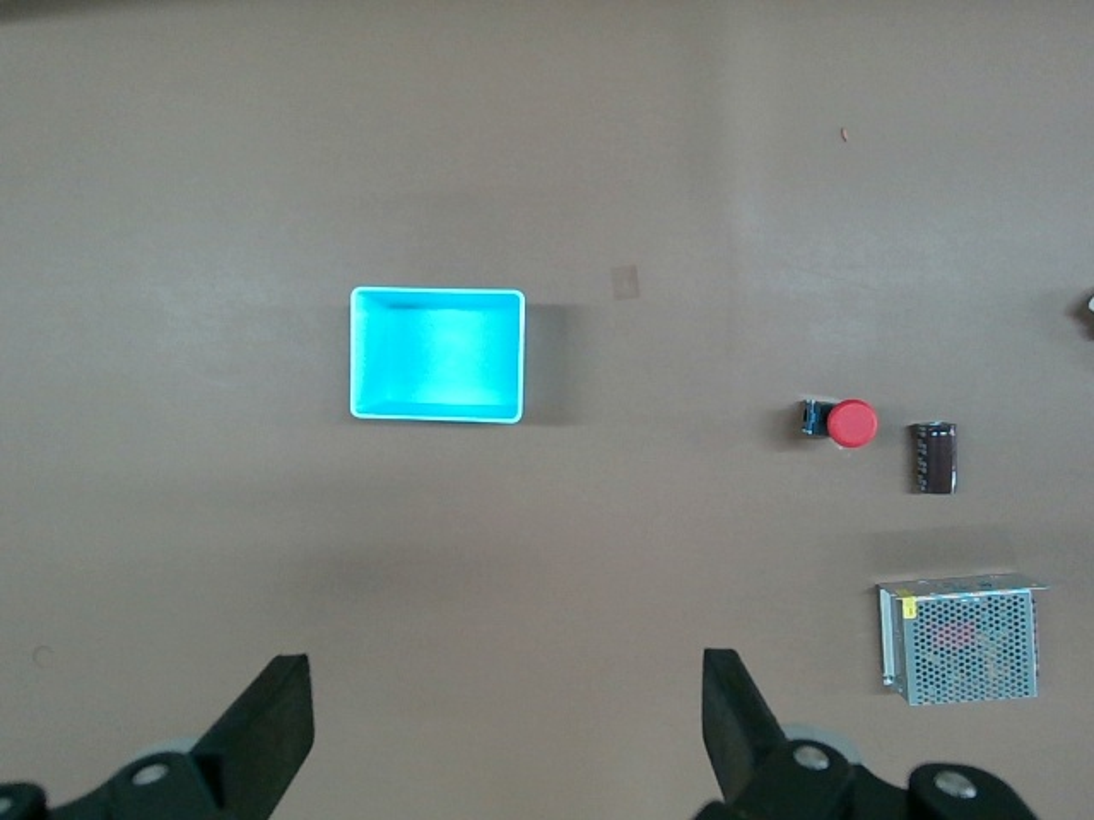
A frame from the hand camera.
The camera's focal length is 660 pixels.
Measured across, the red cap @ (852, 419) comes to 4 centimeters.
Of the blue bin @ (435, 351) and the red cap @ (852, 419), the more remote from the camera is the blue bin.
